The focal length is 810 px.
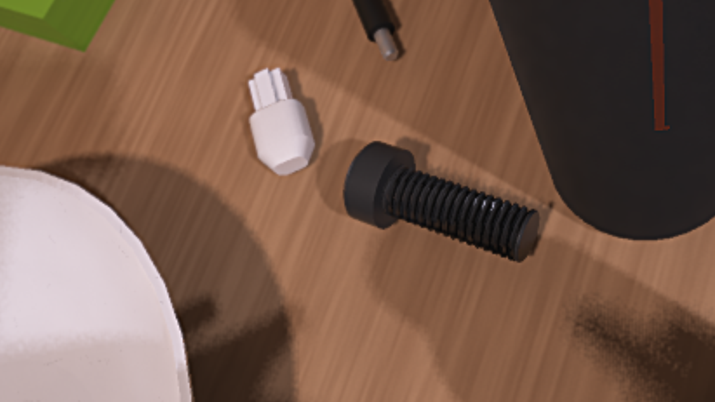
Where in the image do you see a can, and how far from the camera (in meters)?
[635,18], 0.120 meters

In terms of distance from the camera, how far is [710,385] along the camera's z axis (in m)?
0.20

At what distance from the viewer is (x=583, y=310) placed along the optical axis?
0.22m

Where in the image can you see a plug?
(279, 124)

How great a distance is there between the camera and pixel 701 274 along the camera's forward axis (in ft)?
0.70

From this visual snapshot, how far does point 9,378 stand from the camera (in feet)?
0.90

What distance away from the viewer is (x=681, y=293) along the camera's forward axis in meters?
0.21

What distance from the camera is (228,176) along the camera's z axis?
0.28 meters

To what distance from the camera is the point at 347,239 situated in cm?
25.3

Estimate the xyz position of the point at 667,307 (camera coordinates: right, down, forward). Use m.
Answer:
(0.082, 0.028, 0.213)

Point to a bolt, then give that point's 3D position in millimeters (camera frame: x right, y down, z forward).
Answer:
(434, 204), at (21, 1, 226)

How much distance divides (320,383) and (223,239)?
6.1 centimetres

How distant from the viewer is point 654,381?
0.683 feet

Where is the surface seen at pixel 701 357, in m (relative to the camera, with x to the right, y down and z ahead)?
(0.088, 0.040, 0.206)

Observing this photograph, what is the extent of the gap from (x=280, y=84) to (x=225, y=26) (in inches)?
1.86
